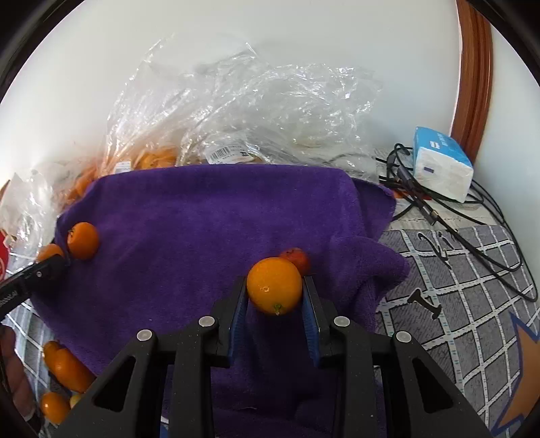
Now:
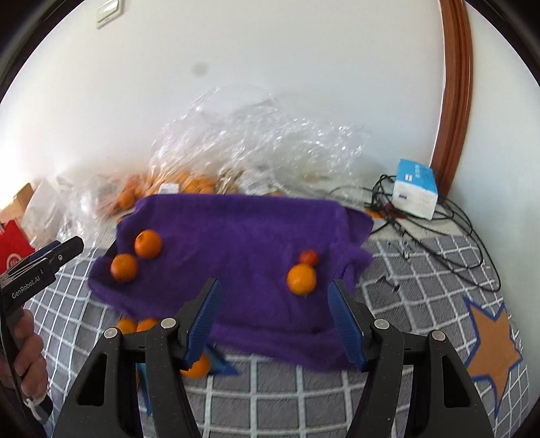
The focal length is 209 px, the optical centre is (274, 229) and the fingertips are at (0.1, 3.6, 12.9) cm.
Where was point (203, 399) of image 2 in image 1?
out of view
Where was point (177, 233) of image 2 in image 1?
[118, 224]
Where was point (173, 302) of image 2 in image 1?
[100, 321]
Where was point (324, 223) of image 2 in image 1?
[322, 203]
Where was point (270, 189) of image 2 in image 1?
[244, 158]
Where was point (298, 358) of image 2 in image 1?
out of view
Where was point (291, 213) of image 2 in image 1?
[271, 187]
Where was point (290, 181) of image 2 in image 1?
[272, 145]
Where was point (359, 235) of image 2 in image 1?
[375, 221]
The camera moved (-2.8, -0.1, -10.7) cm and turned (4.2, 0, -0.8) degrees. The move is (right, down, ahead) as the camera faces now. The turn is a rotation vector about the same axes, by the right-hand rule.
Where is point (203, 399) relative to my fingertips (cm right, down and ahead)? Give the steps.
Same point in image 1: out of view, so can't triangulate
Depth by eye ≈ 13.8 cm
Right of the camera ≈ -6.6 cm
Down from the camera ≈ 16.0 cm
Offset = (right, down, depth) − fingertips = (-6.6, 16.0, 13.8) − (0.1, 3.6, 12.9) = (-6.7, 12.4, 0.9) cm
If I closed now, would that point be between the fingertips? no
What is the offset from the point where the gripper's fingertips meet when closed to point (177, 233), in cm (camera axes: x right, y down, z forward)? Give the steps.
Same point in image 1: (118, 224)
Lens distortion: too large to triangulate
Depth by eye ≈ 30.1 cm
Right of the camera ≈ -15.2 cm
Down from the camera ≈ 0.7 cm
Offset = (right, down, depth) − fingertips = (-15.2, 0.7, 30.1) − (0.1, 3.6, 12.9) = (-15.3, -2.9, 17.2) cm
If I closed now, would that point be between the fingertips? no
